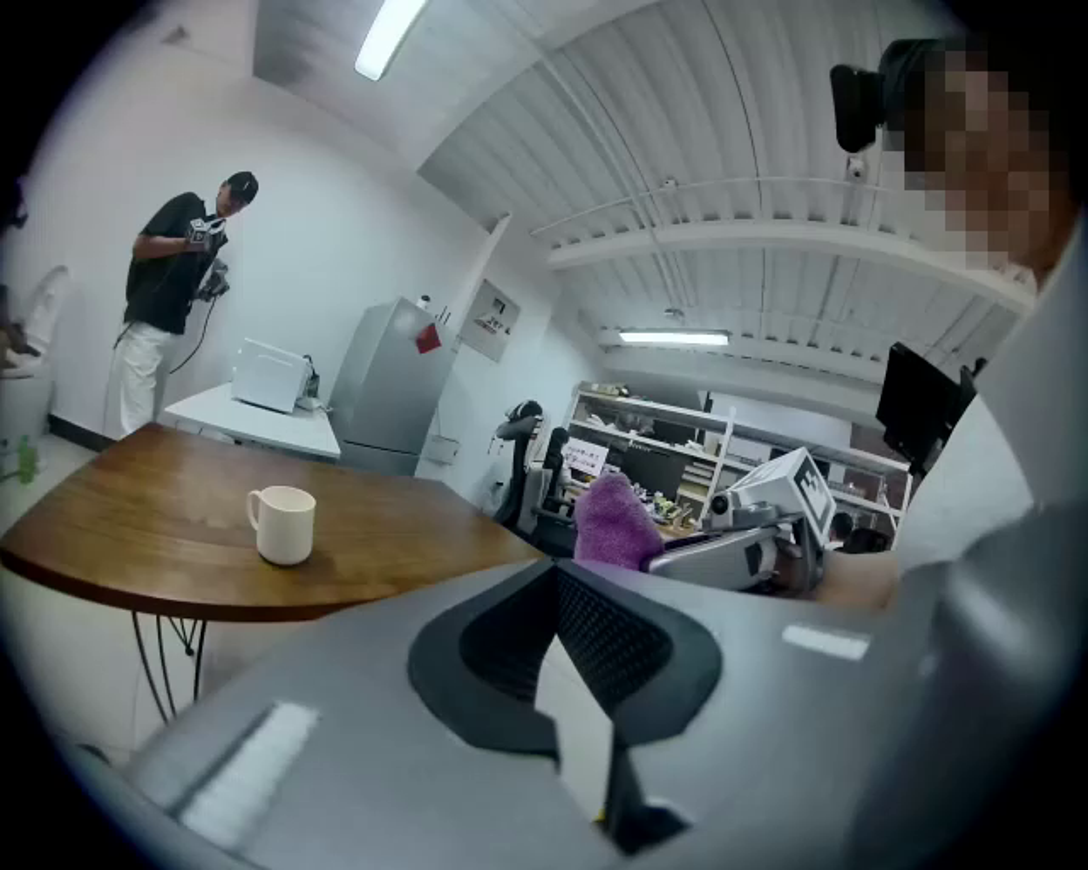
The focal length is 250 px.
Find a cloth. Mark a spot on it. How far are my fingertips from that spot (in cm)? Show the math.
Where the fingertips would meet: at (567, 550), depth ≈ 11.0 cm
Cloth: at (617, 532), depth ≈ 13.7 cm
Forward = object depth − fingertip depth = 13.7 − 11.0 = 2.7 cm
Right of the fingertips ≈ 3.0 cm
Down from the fingertips ≈ 0.3 cm
Total distance = √(forward² + right² + down²) = √(2.7² + 3.0² + 0.3²) = 4.0 cm
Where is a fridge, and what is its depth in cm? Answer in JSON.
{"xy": [386, 388], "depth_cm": 128.4}
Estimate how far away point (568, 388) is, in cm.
339.3
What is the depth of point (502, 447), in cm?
261.9
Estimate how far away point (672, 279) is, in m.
1.975
